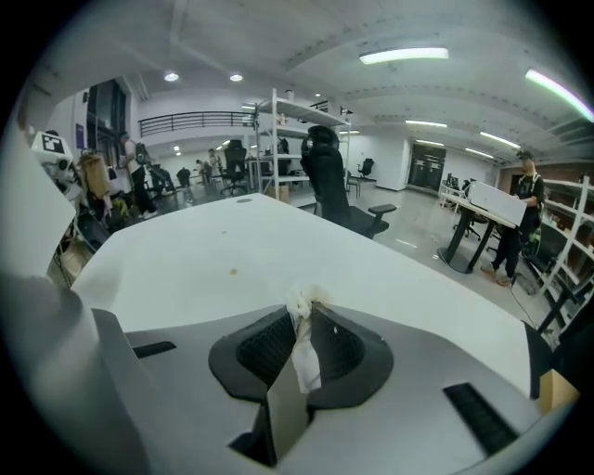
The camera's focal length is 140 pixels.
Prompt: what is distance of the spot at <231, 242> to the camera
A: 34.7 cm B: 22.7 cm
Response: B

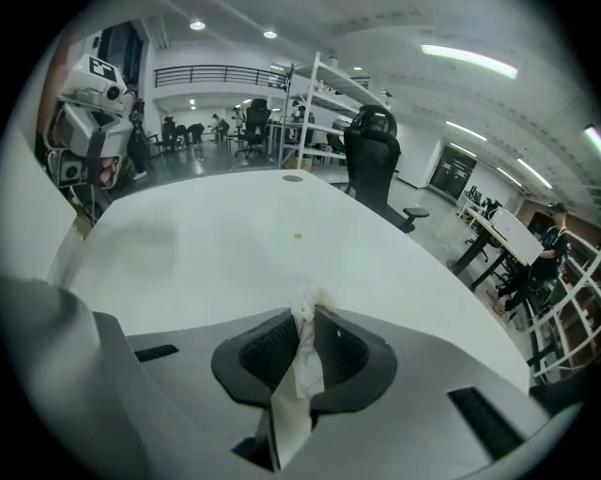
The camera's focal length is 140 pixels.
Prompt: what is distance of the white tissue located at <303, 352> to the camera
A: 10.1 cm B: 4.6 cm C: 6.8 cm D: 3.1 cm
Response: A

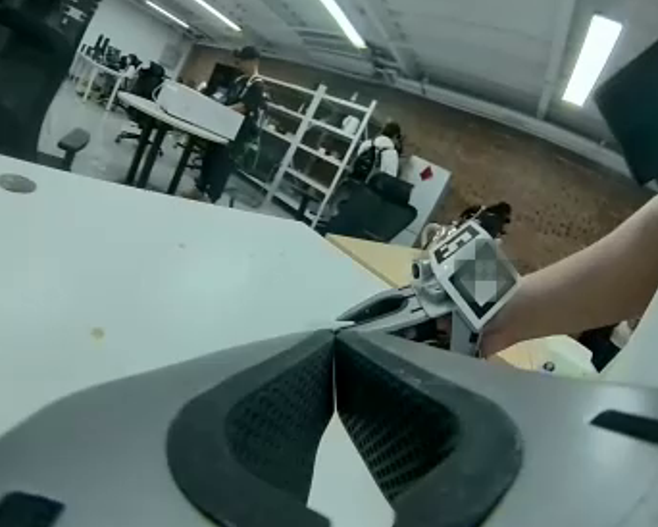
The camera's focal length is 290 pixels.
Prompt: what is distance of the spot at <202, 116> to the camera
A: 196.6 cm B: 280.1 cm
Response: A

